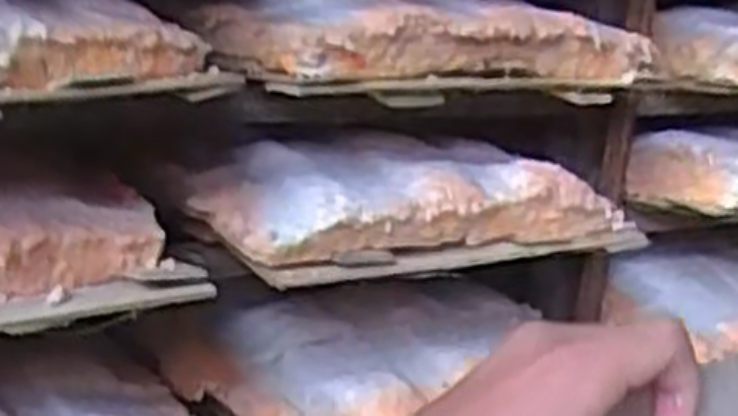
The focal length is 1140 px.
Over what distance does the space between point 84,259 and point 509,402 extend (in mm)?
203

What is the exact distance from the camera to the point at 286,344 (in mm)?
589

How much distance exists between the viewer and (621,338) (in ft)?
1.088

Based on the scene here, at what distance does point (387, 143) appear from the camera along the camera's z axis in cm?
57.7

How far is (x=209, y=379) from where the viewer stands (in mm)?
573

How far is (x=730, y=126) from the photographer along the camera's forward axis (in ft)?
2.377

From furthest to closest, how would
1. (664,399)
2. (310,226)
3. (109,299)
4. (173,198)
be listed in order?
(173,198), (310,226), (109,299), (664,399)

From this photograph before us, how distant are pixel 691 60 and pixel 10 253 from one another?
38.9cm

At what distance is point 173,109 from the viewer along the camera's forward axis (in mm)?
520

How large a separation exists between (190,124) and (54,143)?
0.211 feet

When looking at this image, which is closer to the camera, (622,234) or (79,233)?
(79,233)

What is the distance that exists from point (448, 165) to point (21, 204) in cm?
20.9

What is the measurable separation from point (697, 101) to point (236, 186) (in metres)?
0.291

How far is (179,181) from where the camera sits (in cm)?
53.8

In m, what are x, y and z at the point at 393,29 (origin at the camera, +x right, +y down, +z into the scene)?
(0.010, -0.074, 0.475)

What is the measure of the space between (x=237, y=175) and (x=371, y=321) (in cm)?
13.0

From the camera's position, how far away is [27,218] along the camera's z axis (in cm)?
44.4

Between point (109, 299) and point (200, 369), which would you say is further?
point (200, 369)

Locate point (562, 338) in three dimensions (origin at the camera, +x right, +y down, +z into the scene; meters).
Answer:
(0.058, 0.039, 0.337)

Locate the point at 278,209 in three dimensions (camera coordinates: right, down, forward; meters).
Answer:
(-0.039, 0.001, 0.500)

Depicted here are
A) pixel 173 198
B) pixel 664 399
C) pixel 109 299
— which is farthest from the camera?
pixel 173 198

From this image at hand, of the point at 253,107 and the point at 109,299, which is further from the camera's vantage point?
the point at 253,107

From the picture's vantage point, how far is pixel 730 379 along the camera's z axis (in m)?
0.343
